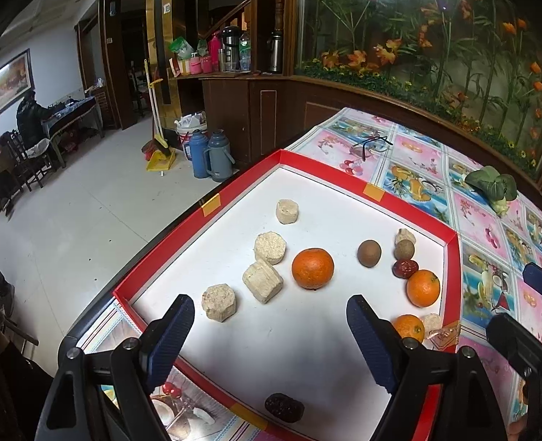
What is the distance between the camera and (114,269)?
40.52 inches

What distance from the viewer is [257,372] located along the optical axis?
0.423ft

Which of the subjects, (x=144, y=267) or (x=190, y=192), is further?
(x=190, y=192)

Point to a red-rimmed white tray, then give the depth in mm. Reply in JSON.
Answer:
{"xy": [349, 178], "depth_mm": 258}

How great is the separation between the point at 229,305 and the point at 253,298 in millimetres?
27

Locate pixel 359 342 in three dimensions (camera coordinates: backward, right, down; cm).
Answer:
(-8.8, 4.2, 5.6)

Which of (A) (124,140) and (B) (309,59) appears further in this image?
(A) (124,140)

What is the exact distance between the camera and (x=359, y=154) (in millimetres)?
375

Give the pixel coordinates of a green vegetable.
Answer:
(494, 188)

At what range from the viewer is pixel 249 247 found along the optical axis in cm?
20.5

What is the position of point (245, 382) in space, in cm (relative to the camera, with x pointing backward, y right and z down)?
(-12.4, -1.7, 10.9)

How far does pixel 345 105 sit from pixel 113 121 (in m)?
3.321

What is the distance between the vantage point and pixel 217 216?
226 millimetres

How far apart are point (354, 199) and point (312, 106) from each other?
45.93 inches

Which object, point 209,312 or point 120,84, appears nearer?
point 209,312

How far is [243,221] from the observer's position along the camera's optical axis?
228 millimetres

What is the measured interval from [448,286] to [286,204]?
0.642 feet

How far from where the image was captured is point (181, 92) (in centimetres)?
157.6

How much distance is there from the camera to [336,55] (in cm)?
99.6
